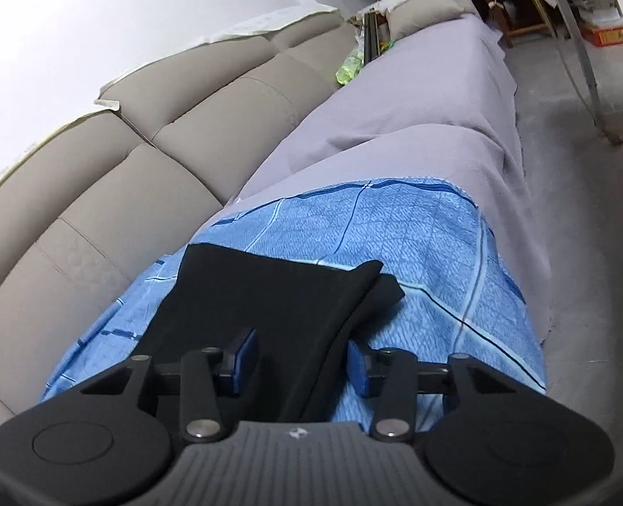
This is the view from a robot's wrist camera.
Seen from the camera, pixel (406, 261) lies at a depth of 18.8 centimetres.
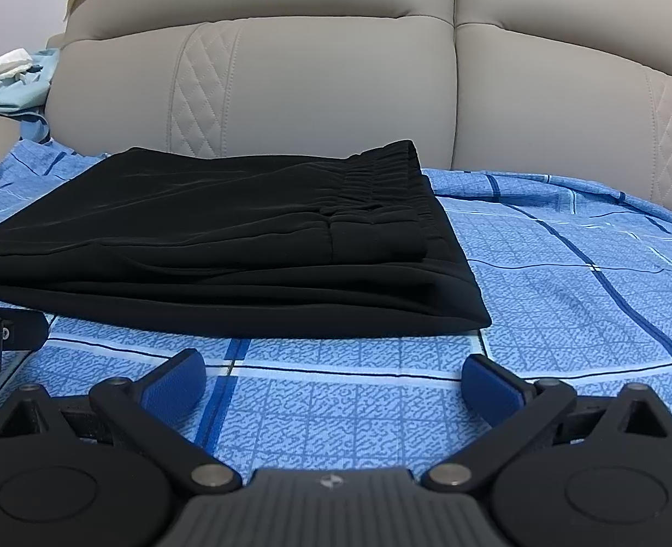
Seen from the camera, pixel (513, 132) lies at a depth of 45.2 centimetres.
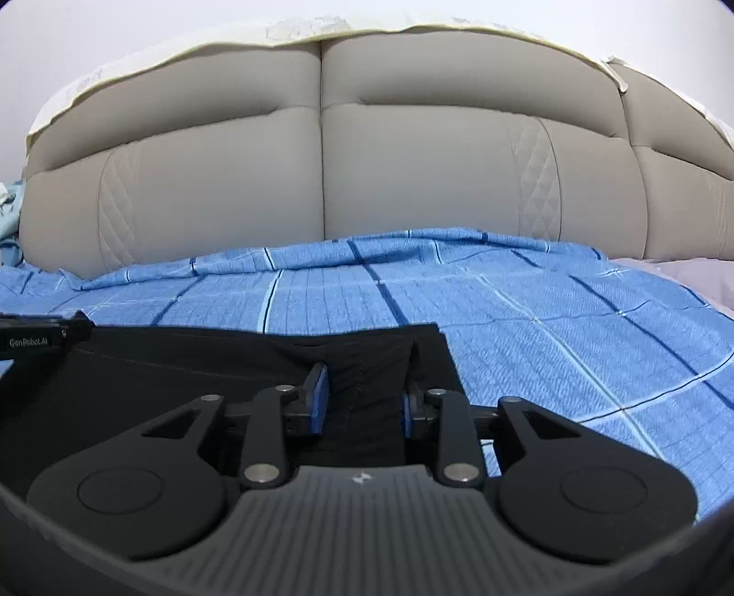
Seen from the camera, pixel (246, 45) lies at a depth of 43.1 centimetres.
